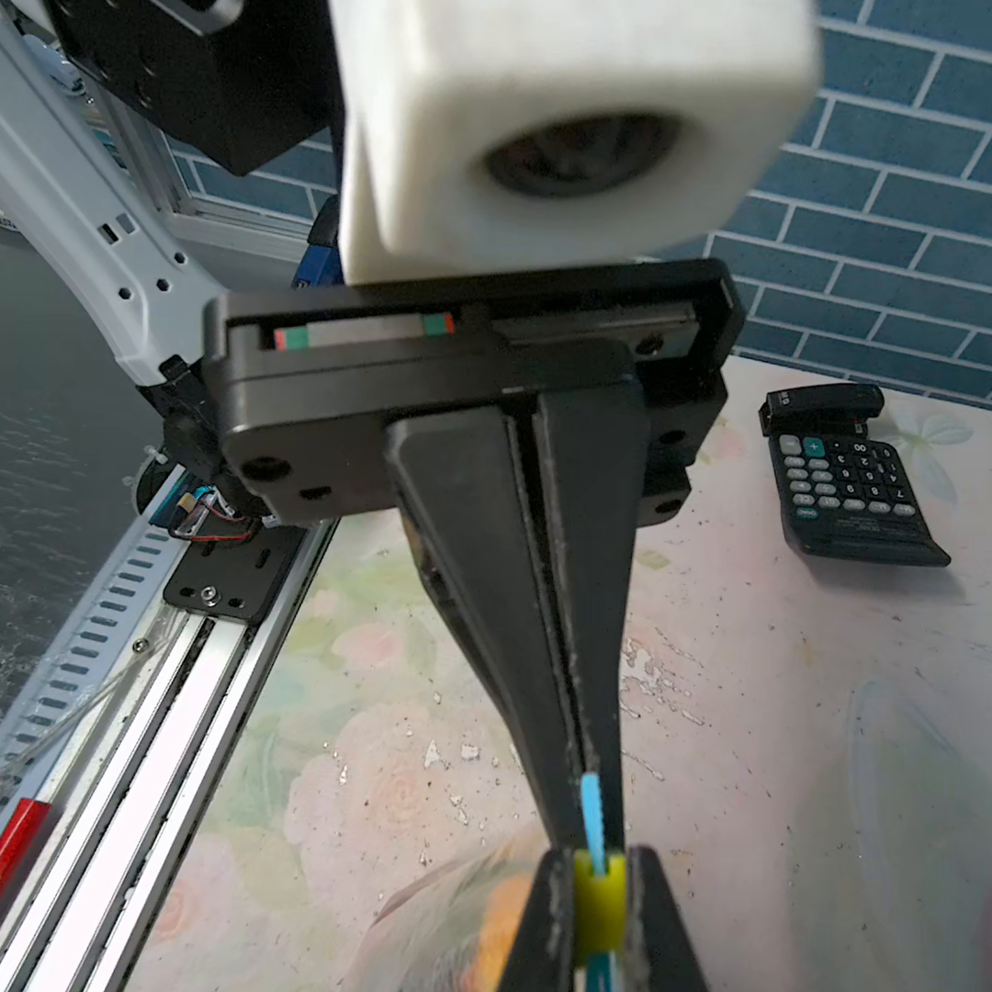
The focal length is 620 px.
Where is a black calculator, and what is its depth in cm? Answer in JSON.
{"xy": [847, 498], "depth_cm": 52.4}
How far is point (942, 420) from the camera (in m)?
0.615
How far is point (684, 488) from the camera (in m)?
0.152
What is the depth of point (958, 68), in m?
0.458
